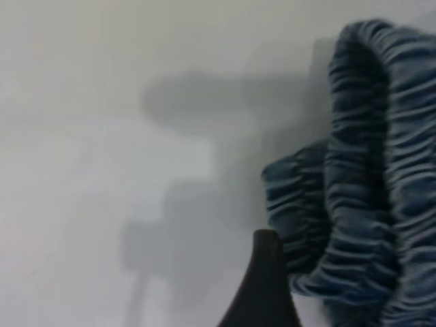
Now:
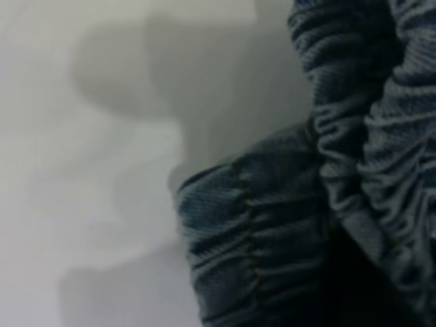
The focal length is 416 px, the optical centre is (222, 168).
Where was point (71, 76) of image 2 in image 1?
[200, 130]
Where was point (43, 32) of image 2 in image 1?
[185, 105]
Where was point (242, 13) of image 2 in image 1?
[302, 87]
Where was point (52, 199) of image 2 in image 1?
[189, 203]
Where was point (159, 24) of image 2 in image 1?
[252, 97]
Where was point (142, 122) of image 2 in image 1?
[242, 155]
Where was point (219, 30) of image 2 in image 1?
[287, 98]
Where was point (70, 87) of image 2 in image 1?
[200, 136]
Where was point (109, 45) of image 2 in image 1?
[222, 110]
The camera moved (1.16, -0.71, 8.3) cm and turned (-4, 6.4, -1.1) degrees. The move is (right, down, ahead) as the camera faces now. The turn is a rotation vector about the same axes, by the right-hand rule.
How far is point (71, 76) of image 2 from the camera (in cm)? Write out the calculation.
In image 1: (200, 130)
Lens distortion: small
With the camera's turn undone = (200, 130) rotated by (4, -6.4, 1.1) degrees = (154, 99)
Shift in x = 154 - 71 = 83 px
Pixels from centre = 154 - 222 = -68 px
Depth = (focal length * move right - pixels from centre * move ahead) / shift = (416 * 1.16 - (-68) * 8.3) / 83 = (482.56 - (-564.4)) / 83 = 1046.96 / 83 = 12.6 cm
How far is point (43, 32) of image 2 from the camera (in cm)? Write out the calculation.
In image 1: (185, 105)
Lens distortion: small
With the camera's turn undone = (185, 105) rotated by (4, -6.4, 1.1) degrees = (138, 72)
Shift in x = 138 - 43 = 95 px
Pixels from centre = 138 - 222 = -84 px
Depth = (focal length * move right - pixels from centre * move ahead) / shift = (416 * 1.16 - (-84) * 8.3) / 95 = (482.56 - (-697.2)) / 95 = 1179.76 / 95 = 12.4 cm
